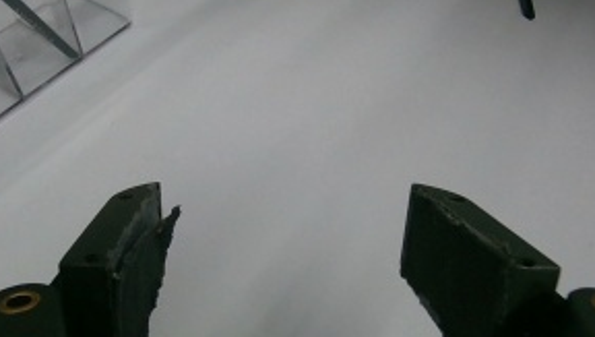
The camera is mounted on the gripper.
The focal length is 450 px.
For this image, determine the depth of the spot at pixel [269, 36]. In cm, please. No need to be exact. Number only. 27
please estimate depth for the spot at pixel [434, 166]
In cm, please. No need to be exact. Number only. 23
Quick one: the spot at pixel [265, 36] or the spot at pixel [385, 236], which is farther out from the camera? spot at pixel [265, 36]
